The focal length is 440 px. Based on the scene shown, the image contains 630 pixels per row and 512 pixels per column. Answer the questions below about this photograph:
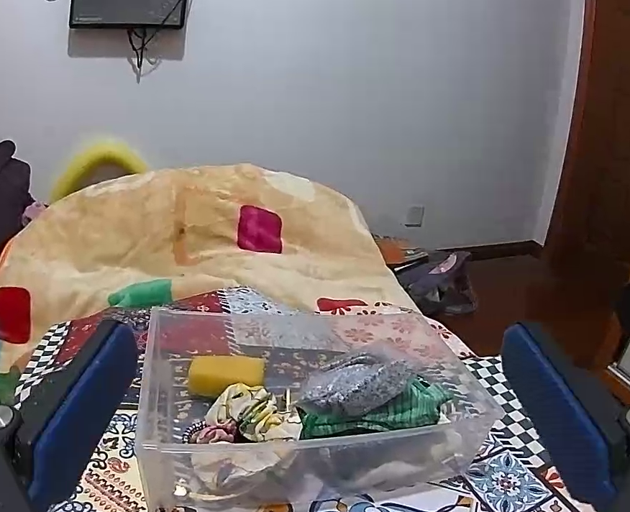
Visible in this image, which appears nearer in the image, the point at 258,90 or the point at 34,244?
the point at 34,244

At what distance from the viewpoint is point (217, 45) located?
1.386 m

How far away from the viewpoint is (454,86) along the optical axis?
1756mm

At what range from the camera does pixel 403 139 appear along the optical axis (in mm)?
1785

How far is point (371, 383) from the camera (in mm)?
300

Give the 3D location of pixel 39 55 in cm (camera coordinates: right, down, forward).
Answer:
(-95.2, -64.9, 118.4)

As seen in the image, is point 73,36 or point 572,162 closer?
point 73,36

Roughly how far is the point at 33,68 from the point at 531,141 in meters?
2.267

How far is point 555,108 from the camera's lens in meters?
2.012

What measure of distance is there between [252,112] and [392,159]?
2.071 ft

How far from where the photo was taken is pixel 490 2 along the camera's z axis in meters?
1.633

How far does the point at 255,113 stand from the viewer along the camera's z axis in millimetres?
1540

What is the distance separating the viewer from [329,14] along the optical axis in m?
1.457

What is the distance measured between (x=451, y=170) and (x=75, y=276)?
5.577 feet

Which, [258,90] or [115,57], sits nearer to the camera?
[115,57]

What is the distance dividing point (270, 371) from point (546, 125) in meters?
2.200

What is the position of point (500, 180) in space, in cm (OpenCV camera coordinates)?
(93.4, -36.0, 207.0)

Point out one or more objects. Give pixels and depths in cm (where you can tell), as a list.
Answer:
- floral scrunchie (242, 410): 30.9 cm
- yellow sponge (225, 374): 36.9 cm
- rumpled beige quilt (177, 237): 74.0 cm
- clear plastic bin (170, 467)
